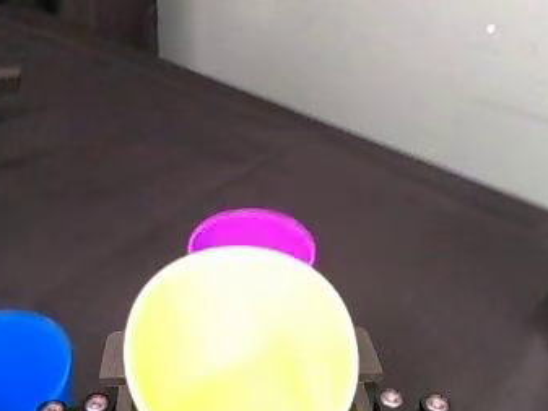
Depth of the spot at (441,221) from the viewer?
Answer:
approx. 49.8cm
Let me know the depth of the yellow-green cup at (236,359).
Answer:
approx. 19.0cm
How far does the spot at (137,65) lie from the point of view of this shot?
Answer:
approx. 72.1cm
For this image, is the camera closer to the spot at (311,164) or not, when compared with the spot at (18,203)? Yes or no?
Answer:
no
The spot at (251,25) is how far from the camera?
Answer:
approx. 98.9cm
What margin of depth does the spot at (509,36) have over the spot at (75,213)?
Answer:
approx. 26.1cm
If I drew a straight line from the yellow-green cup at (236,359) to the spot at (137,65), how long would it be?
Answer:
approx. 58.9cm
